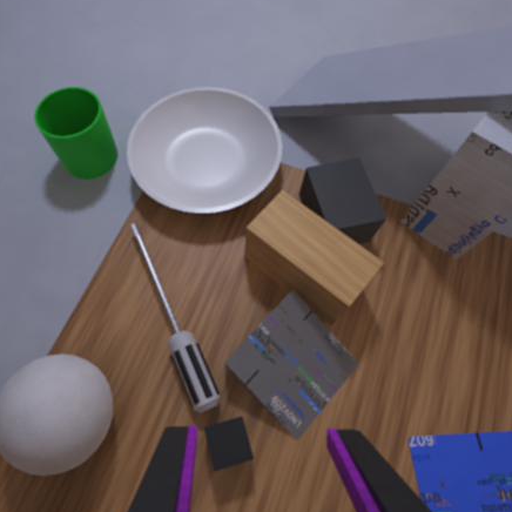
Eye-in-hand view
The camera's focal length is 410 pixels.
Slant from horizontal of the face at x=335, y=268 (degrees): 0 degrees
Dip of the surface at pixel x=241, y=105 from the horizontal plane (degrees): 53 degrees
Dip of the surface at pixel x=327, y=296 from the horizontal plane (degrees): 89 degrees
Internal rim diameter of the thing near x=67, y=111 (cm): 4cm
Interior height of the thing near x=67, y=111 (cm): 4cm
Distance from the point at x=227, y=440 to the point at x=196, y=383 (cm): 3cm
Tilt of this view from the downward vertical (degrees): 23 degrees
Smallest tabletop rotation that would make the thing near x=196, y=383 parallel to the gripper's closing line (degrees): 64 degrees
